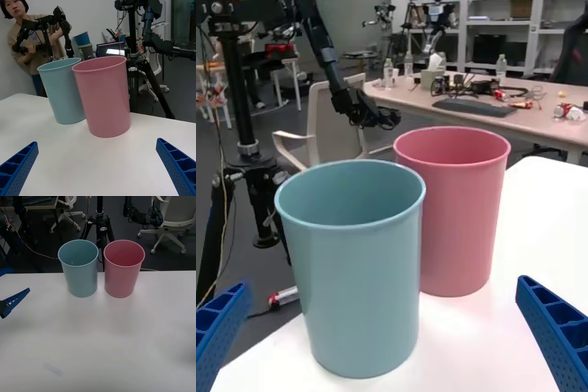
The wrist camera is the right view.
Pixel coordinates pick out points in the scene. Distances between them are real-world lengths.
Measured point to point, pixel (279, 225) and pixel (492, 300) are 52 cm apart.
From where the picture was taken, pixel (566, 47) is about 292 cm away.
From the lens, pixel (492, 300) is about 54 cm away.
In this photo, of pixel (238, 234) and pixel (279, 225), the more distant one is pixel (238, 234).
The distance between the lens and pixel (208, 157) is 358 cm.
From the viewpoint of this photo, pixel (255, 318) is 160 cm away.
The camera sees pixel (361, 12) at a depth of 755 cm.
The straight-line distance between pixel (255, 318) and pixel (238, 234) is 84 cm.
